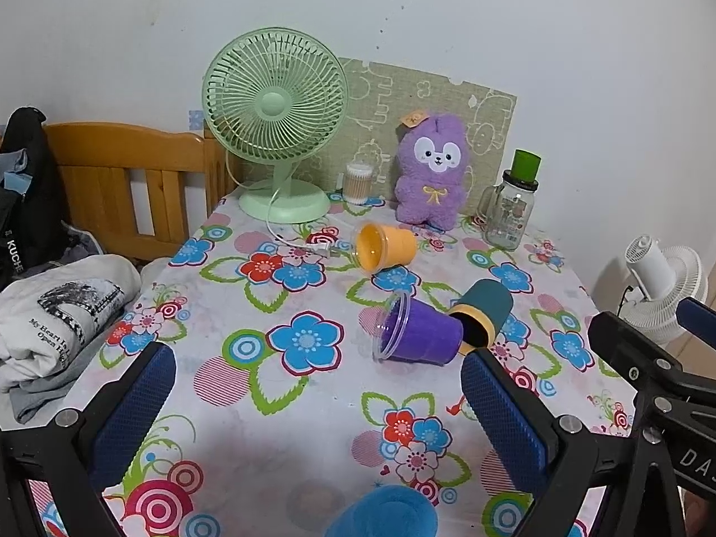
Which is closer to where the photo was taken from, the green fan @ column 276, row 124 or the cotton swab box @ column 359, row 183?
the green fan
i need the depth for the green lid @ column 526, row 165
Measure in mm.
520 mm
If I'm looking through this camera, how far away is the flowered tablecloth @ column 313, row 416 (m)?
0.29 m
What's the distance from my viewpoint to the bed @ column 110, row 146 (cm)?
71 cm
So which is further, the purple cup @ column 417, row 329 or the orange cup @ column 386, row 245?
the orange cup
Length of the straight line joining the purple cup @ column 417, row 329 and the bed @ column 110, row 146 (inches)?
31 in
